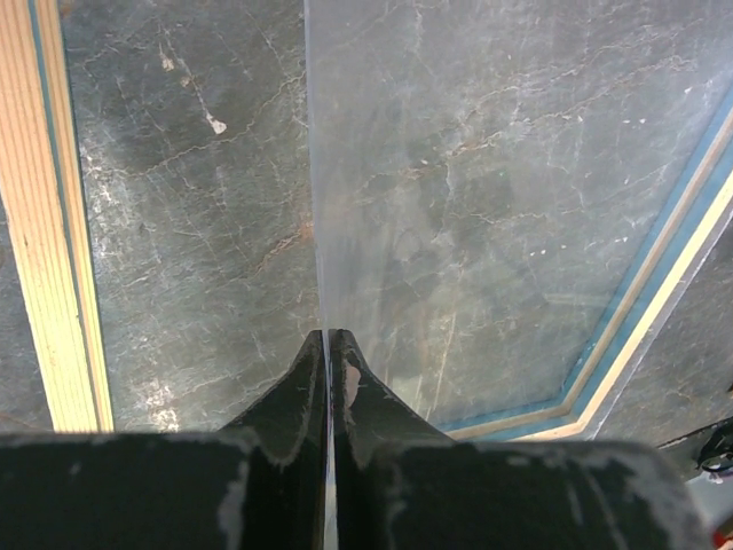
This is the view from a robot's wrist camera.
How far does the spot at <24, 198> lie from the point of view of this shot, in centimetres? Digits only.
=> 15.2
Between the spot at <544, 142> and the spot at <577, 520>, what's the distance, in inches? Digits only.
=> 8.7
